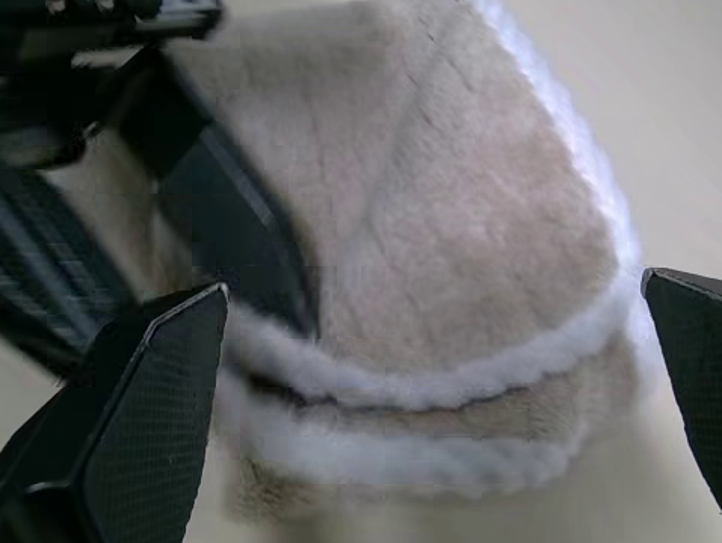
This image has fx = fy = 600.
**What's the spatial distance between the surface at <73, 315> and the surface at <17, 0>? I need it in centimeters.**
5.3 centimeters or so.

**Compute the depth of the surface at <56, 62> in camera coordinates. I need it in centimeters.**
I'd estimate 11.5 centimeters.

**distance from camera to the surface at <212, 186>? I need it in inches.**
The camera is 5.7 inches from the surface at <212, 186>.

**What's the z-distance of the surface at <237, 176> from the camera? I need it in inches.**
Close to 5.7 inches.

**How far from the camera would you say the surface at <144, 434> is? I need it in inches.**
Somewhere near 2.7 inches.

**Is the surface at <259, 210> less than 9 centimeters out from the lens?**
Nope.

